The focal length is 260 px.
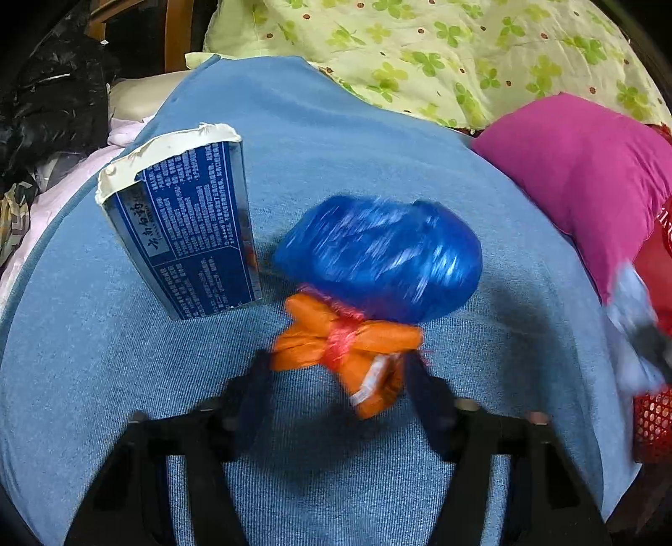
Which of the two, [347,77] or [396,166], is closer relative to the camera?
[396,166]

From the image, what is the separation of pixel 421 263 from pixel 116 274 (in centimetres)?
19.0

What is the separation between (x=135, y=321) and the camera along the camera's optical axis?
118 millimetres

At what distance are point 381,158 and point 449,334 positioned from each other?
213mm

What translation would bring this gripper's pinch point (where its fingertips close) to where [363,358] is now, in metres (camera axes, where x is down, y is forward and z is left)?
(-0.004, -0.021, -0.013)

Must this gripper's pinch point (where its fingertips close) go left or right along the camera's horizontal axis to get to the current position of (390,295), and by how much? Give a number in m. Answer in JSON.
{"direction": "right", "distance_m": 0.021}

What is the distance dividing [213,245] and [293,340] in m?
0.057

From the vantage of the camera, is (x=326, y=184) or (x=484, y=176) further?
(x=484, y=176)

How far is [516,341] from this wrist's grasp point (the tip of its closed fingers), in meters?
0.130

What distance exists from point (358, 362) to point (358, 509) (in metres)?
0.072

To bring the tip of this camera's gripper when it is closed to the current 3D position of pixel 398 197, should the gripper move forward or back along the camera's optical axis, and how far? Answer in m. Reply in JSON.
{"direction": "forward", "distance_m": 0.091}

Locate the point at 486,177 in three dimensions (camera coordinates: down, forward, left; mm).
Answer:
(-158, 296, -214)

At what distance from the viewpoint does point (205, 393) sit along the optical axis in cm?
10.6

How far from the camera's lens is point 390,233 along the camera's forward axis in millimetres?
92

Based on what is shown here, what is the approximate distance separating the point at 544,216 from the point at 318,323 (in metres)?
0.373

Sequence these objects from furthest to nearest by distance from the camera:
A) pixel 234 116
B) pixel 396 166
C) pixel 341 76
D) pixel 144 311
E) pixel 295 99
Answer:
pixel 341 76 → pixel 295 99 → pixel 234 116 → pixel 396 166 → pixel 144 311

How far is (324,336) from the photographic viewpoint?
0.374 ft

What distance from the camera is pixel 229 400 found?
7.3 centimetres

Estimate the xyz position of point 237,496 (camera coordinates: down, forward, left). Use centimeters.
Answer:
(9.3, 8.1, 4.4)

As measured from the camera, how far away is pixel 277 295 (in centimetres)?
14.5

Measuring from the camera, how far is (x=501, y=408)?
12.0 cm

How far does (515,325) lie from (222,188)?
19.7 centimetres

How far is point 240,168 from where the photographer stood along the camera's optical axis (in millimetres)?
77

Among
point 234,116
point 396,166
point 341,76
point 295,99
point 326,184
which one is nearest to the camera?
point 326,184

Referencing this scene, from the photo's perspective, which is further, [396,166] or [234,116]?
[234,116]

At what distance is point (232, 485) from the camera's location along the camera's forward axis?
3.30 inches

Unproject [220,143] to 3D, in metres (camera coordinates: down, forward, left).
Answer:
(-0.046, 0.067, 0.037)
